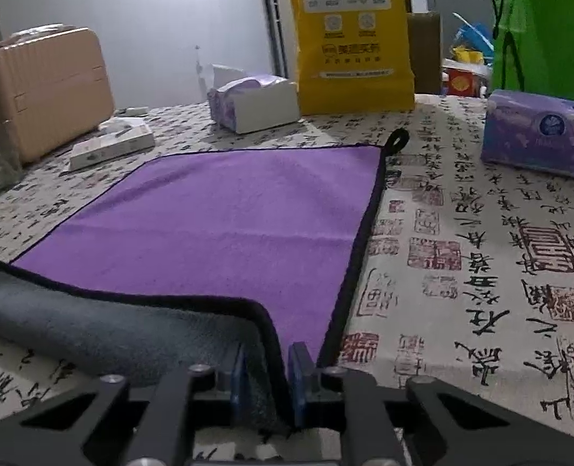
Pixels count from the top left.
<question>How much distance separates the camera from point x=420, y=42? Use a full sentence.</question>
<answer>The camera sees point x=420, y=42 at a depth of 108.7 cm.</answer>
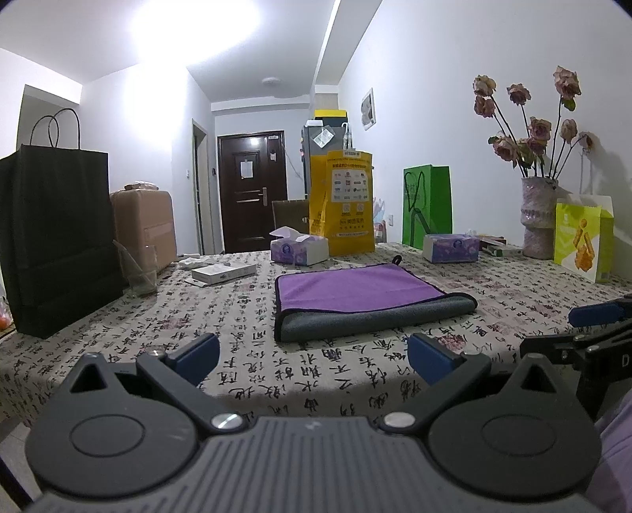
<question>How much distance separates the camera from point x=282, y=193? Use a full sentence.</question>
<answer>The camera sees point x=282, y=193 at a depth of 495.7 cm.</answer>
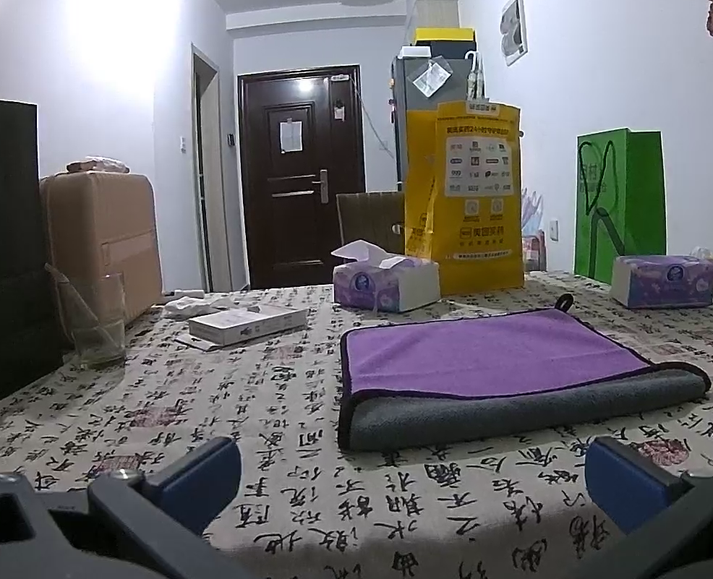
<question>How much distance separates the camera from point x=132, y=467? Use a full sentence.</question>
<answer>The camera sees point x=132, y=467 at a depth of 34.8 cm.</answer>
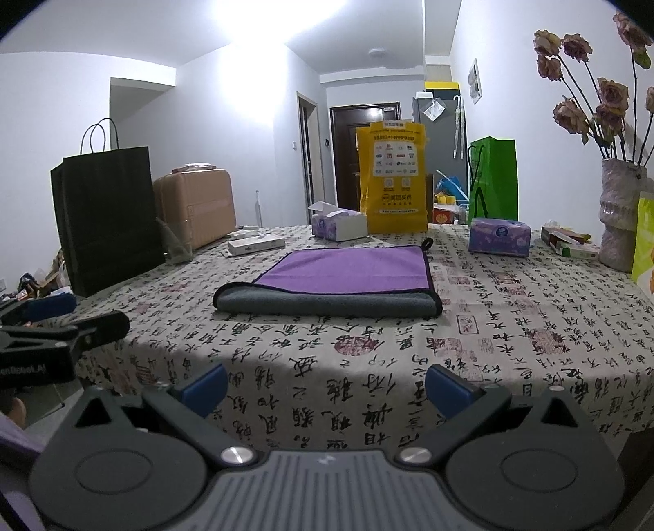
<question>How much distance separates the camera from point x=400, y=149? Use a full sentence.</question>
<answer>The camera sees point x=400, y=149 at a depth of 70.1 cm.</answer>
